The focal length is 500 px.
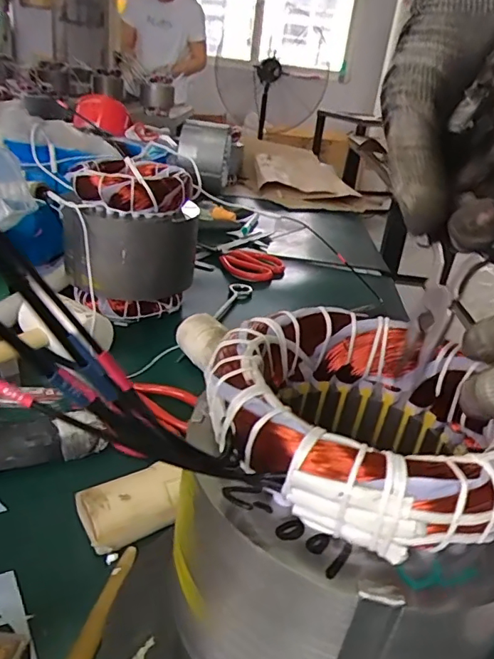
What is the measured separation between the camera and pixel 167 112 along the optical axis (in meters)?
2.137

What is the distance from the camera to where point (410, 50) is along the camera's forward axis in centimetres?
20.3

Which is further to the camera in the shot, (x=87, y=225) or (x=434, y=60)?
(x=87, y=225)

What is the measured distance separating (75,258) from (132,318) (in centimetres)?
9.0

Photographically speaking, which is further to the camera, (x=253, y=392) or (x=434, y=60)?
(x=434, y=60)

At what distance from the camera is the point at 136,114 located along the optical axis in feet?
6.688

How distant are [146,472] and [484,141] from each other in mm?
277

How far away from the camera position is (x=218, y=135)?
1116 mm

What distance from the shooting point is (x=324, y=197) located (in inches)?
48.92

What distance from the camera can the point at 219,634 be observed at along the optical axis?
213 mm

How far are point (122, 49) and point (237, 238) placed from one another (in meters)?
1.771

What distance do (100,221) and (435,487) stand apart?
1.471 ft

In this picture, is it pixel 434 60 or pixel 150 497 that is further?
pixel 150 497

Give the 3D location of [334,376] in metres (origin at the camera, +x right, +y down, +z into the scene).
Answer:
(0.046, 0.025, 0.261)

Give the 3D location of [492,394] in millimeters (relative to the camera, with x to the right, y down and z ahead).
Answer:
(88, 23, 180)

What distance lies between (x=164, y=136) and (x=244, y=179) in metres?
0.263

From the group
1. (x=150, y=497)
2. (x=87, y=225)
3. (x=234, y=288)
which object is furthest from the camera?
(x=234, y=288)

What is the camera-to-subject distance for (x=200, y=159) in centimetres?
109.7

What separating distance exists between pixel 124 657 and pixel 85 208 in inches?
15.86

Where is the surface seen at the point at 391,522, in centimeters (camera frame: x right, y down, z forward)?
(4.4, 5.8, 15.2)

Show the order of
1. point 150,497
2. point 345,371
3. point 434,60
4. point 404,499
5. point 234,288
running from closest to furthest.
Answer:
point 404,499 → point 434,60 → point 345,371 → point 150,497 → point 234,288

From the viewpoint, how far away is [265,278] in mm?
739

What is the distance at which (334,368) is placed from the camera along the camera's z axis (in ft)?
0.855
